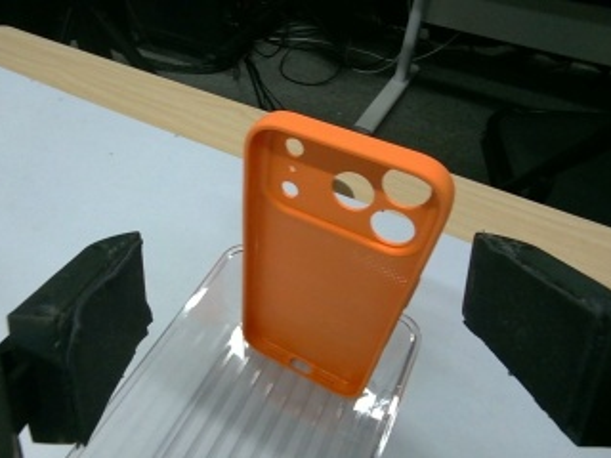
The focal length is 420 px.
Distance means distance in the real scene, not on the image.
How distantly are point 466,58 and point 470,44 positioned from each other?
0.05m

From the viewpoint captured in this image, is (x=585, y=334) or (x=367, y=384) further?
(x=367, y=384)

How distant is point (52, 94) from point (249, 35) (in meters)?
1.46

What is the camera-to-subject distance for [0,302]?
0.841 feet

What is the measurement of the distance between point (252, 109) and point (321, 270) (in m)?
0.31

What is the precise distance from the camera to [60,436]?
64 millimetres

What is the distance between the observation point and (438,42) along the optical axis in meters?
1.68

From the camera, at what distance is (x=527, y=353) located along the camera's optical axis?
83 mm

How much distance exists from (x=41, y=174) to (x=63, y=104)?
0.350 feet

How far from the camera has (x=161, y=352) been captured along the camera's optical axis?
0.24m

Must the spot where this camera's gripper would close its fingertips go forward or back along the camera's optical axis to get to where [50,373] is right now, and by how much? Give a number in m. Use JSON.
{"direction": "back", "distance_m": 0.053}

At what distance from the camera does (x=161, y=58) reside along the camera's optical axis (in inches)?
65.61

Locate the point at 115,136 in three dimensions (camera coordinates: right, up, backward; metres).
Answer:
(-0.178, 0.087, -0.372)

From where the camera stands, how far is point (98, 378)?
69mm

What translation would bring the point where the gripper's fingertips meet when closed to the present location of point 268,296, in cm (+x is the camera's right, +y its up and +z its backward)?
(-1.8, -2.7, -10.1)

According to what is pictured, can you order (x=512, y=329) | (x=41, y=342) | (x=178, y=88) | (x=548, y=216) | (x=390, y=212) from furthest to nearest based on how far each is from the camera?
(x=178, y=88), (x=548, y=216), (x=390, y=212), (x=512, y=329), (x=41, y=342)

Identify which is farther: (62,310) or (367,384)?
(367,384)

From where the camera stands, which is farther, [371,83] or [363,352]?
[371,83]

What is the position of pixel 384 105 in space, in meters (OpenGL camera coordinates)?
(0.281, 0.443, -1.520)

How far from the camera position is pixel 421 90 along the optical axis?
1640mm

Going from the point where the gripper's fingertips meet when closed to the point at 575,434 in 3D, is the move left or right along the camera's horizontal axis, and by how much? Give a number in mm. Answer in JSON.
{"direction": "right", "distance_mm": 47}

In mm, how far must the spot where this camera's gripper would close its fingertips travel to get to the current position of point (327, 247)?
62

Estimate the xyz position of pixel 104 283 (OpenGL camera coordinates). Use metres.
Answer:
(-0.035, -0.010, -0.069)

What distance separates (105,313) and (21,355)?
0.047 feet

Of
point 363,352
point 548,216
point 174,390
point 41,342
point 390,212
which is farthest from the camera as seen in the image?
point 548,216

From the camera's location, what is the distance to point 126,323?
0.08m

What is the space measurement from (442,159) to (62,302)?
4.721 ft
